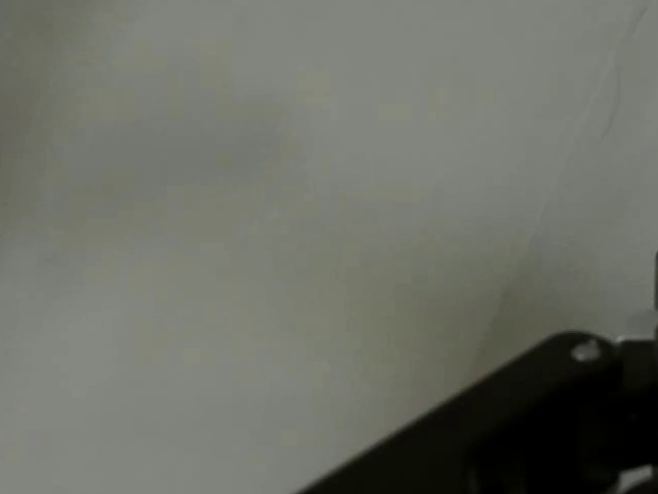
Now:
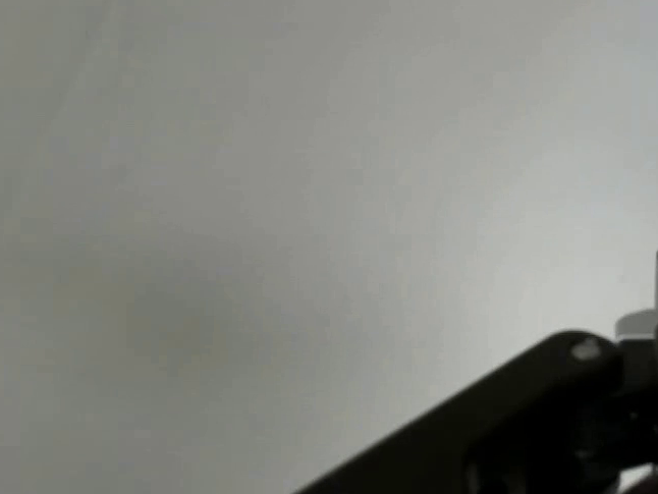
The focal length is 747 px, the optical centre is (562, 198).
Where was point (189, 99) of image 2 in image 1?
out of view
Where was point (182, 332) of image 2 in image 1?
out of view
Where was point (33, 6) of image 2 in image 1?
[561, 64]
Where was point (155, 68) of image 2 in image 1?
[639, 118]
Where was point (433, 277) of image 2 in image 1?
out of view
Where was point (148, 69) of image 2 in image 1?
[632, 119]
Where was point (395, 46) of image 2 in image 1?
out of view
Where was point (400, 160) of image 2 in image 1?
out of view
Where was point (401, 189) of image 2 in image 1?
out of view
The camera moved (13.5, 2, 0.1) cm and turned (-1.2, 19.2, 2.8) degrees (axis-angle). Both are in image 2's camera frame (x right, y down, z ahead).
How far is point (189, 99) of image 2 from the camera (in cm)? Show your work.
Match in image 1: out of view, so can't triangulate
Depth ≈ 44.7 cm
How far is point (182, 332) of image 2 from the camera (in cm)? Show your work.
Match in image 1: out of view, so can't triangulate
Depth ≈ 42.2 cm
